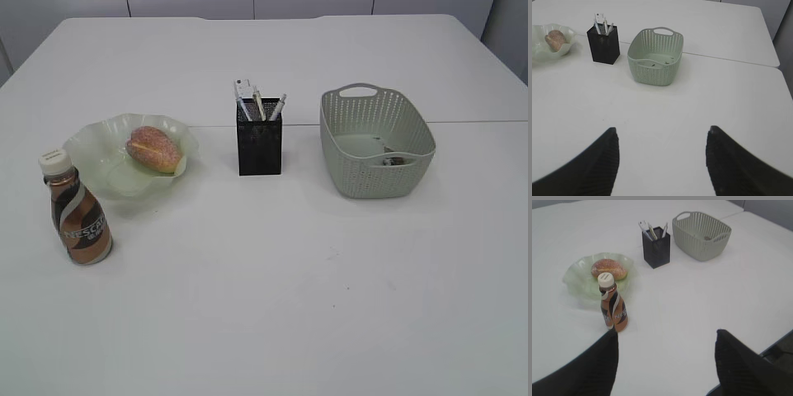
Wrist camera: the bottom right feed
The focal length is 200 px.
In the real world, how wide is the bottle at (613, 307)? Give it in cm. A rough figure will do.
The width across the bottle at (613, 307) works out to 5 centimeters.
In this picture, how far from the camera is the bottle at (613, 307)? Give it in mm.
Looking through the camera, the bottle at (613, 307) is about 460 millimeters away.
